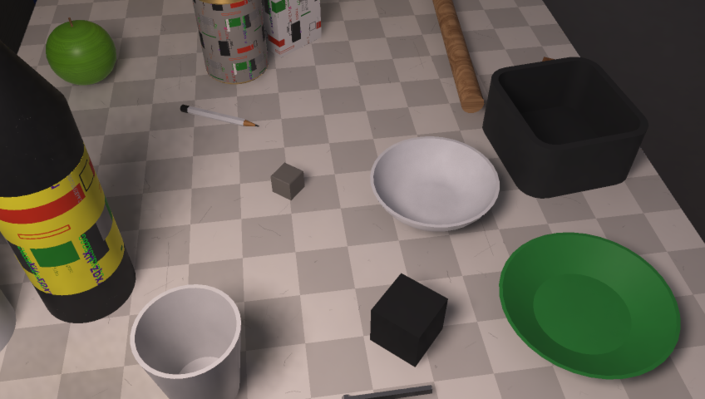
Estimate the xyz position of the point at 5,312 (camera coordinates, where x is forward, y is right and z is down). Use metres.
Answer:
(0.517, -0.276, 0.090)

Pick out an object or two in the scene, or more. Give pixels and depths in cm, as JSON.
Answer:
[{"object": "cup", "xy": [190, 342], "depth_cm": 49.5}, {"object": "pencil", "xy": [216, 115], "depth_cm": 70.8}]

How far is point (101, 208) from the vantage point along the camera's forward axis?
488mm

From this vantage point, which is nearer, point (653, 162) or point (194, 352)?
point (194, 352)

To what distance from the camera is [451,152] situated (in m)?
0.643

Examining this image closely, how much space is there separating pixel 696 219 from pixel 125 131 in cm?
125.2

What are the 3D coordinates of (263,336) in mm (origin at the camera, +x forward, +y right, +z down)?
(527, -72, 111)

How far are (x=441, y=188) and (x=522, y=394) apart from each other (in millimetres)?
218

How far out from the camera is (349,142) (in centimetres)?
68.8

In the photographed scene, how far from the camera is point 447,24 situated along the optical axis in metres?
0.802

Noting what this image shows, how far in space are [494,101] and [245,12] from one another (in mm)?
279

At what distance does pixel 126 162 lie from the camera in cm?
66.7

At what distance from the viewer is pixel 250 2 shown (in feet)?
2.275

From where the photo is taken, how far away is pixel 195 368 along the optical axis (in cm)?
50.2

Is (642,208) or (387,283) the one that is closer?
(387,283)

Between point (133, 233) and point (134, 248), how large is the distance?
19mm

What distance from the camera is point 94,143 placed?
0.688 metres

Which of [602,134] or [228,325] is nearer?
[228,325]
